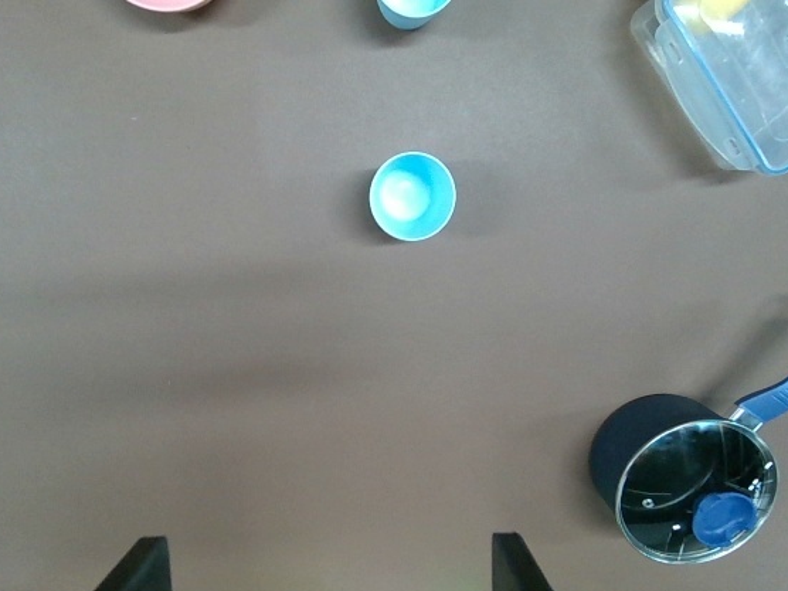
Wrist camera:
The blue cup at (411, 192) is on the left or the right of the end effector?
right
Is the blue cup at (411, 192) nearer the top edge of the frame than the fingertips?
yes
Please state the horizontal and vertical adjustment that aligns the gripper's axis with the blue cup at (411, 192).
right 57 millimeters; up 165 millimeters
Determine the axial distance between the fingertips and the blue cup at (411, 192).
408 millimeters
